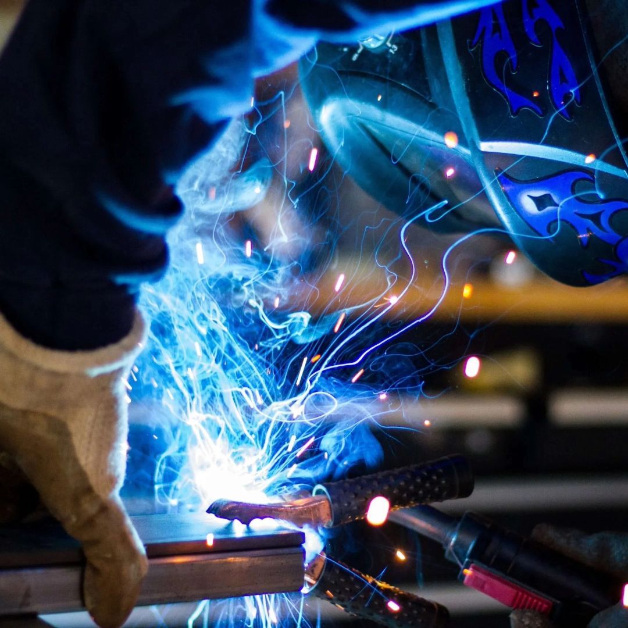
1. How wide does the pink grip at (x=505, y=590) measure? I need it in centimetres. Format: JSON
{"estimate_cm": 1.4}
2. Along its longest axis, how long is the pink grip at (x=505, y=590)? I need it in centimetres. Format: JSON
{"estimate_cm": 6.1}
